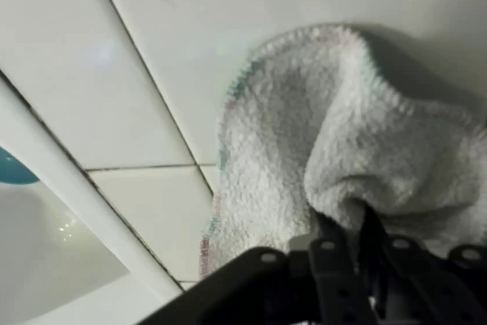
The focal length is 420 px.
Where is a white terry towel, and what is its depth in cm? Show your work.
Position in the image: (356, 149)
Edge pixels: (334, 24), (353, 228)
Size in the image = √((353 − 334)² + (228 − 24)²) = 205 px
Real size ≈ 6.5 cm
Depth = focal length × real size / size in the image = 420 × 6.5 / 205 = 13.3 cm
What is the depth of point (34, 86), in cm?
16.3
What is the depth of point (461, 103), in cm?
13.7
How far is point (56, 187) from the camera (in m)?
0.218
